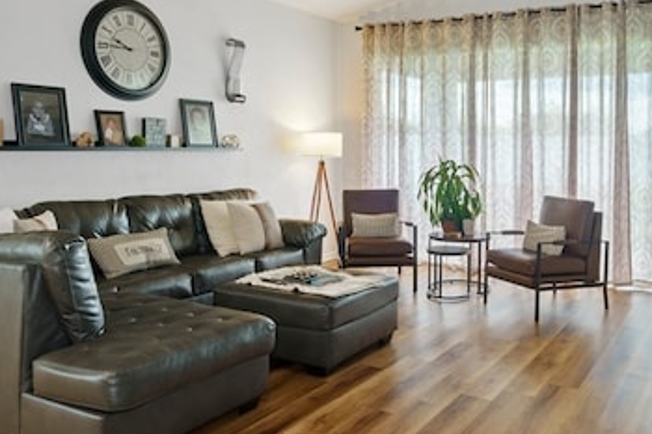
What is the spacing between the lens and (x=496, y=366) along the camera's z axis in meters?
3.66

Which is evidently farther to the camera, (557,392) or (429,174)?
(429,174)

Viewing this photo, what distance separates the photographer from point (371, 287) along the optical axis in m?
3.89

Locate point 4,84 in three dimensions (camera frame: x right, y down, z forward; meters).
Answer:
(-2.02, -0.86, 4.25)

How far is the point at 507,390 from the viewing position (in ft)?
10.8

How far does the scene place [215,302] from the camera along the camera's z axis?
417 centimetres

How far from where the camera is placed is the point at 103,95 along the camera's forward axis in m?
4.85

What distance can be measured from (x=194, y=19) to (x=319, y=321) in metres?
3.15

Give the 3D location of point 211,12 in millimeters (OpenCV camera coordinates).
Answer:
(-997, -1825, 5591)

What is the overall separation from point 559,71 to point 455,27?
1199 mm

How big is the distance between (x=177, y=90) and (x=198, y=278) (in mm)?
1845

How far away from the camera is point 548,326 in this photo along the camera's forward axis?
4.37m

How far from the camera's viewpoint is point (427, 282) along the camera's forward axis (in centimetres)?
599

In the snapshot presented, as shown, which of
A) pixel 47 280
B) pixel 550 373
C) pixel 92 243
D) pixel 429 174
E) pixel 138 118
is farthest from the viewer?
pixel 429 174

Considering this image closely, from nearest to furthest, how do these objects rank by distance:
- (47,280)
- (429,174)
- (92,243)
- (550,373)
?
1. (47,280)
2. (550,373)
3. (92,243)
4. (429,174)

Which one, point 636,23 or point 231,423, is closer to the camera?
point 231,423

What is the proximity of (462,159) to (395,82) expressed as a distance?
3.73 ft

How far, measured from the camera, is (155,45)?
516cm

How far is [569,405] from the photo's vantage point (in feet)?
10.1

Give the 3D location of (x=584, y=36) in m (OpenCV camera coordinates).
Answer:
(2.39, -1.67, 5.40)

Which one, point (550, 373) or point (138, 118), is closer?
point (550, 373)

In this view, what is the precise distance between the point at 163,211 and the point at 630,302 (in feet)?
12.4

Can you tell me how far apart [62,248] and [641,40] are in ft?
15.9
